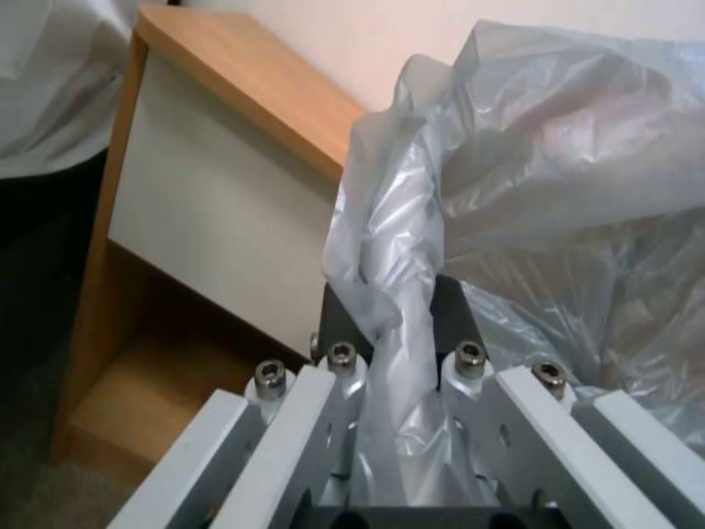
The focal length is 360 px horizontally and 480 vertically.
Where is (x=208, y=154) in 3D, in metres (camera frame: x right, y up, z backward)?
(-0.124, 0.070, -0.307)

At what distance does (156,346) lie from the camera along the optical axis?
1.827 ft

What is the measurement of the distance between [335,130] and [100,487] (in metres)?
0.453

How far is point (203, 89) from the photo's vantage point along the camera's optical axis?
28.7 cm

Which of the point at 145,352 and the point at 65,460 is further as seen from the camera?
the point at 145,352

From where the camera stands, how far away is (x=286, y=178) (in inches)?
12.31

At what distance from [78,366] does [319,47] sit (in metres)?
0.473

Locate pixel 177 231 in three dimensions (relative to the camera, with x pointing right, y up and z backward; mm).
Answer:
(-164, 22, -333)

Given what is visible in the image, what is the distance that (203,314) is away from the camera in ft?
2.146

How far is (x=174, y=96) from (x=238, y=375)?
1.333ft

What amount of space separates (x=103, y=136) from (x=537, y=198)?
0.440 metres

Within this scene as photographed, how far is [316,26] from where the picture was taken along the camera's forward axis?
1.883 ft

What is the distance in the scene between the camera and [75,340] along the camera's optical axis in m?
0.383

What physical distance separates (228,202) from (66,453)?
13.97 inches

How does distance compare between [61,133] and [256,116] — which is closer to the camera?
[256,116]

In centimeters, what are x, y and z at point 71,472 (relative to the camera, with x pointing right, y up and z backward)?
(-35.8, -19.8, -44.9)

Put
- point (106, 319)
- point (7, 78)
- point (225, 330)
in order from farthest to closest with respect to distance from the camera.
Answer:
point (225, 330)
point (106, 319)
point (7, 78)

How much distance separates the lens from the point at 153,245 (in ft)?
1.111

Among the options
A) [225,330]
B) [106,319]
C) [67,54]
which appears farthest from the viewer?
[225,330]

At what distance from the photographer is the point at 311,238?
33.3 centimetres

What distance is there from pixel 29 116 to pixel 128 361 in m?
0.304

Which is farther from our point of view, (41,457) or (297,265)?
(41,457)

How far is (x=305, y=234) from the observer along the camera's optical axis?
33.2cm
